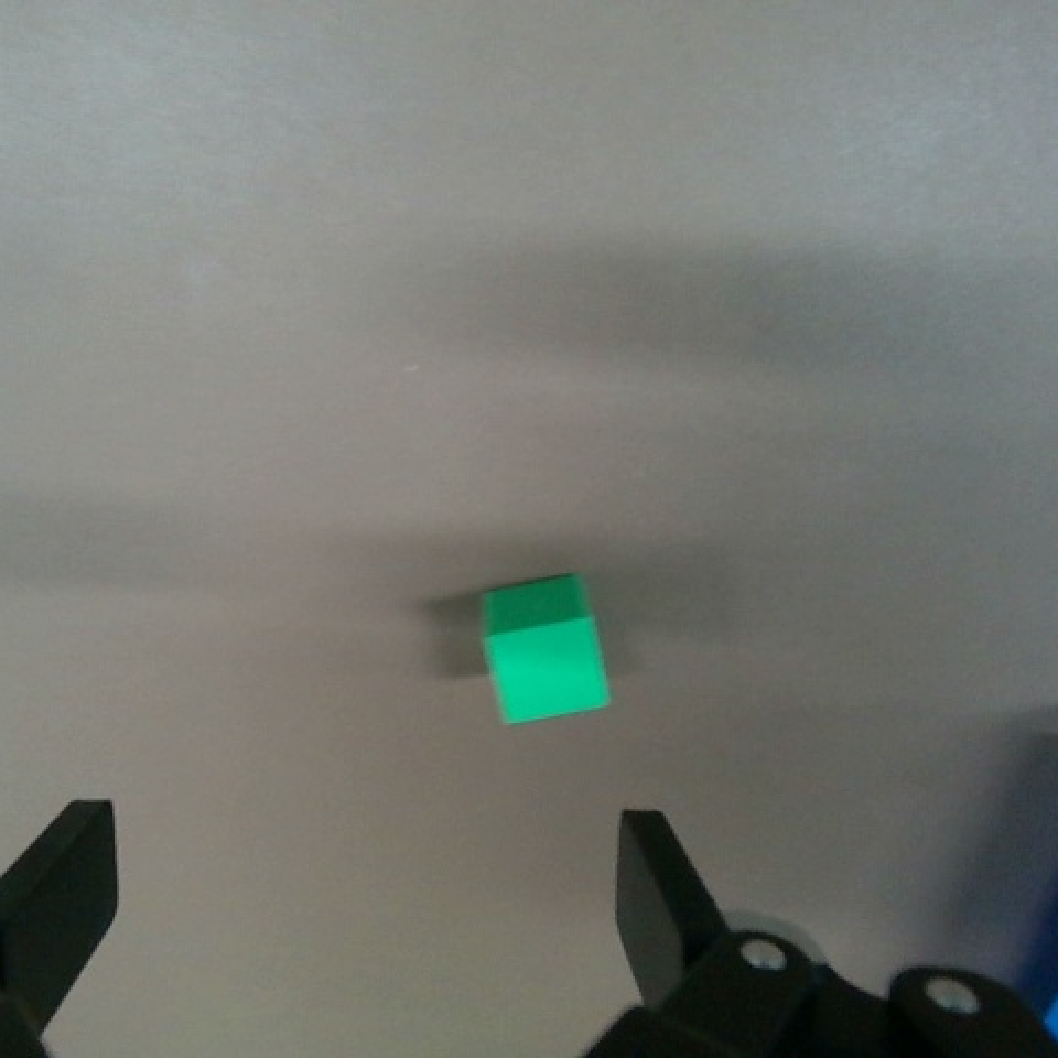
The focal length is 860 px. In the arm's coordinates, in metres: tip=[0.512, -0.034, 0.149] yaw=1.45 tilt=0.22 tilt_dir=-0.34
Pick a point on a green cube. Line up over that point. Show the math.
Green cube: at (545, 649)
Going straight down, the gripper lands at: (411, 593)
Offset right in the picture ≈ 0.044 m
Offset up in the picture ≈ -0.007 m
Picture right, in the arm's axes = (cos(yaw), sin(yaw)) = (cos(1.45), sin(1.45)) = (0.121, 0.993)
Picture up, in the arm's axes = (-sin(yaw), cos(yaw)) = (-0.993, 0.121)
Move = offset right × picture right + offset up × picture up = 0.044 × (0.121, 0.993) + (-0.007) × (-0.993, 0.121) = (0.012, 0.043) m
Goal = tip + move = (0.512, -0.034) + (0.012, 0.043) = (0.524, 0.009) m
Distance to move = √(0.012² + 0.043²) = 0.045 m
Lined up already (within 0.02 m)? 0.045 ≥ 0.02, so no
